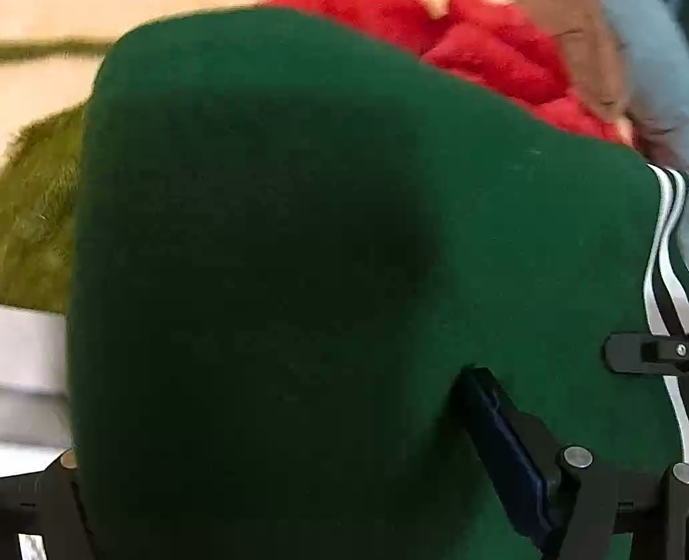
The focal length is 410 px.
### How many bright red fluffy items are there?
There appears to be one bright red fluffy item, at the top.

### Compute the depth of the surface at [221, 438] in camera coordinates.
around 71 mm

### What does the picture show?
A close view of dark green fabric with white stripes at the right, with black gripper parts in front and red, brown, blue and olive soft items behind.

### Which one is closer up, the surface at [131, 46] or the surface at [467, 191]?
the surface at [131, 46]

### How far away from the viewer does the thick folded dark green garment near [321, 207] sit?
around 85 mm

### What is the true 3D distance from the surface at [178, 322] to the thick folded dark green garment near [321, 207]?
around 38 mm

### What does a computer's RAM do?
It temporarily holds the data and programs the computer is using.

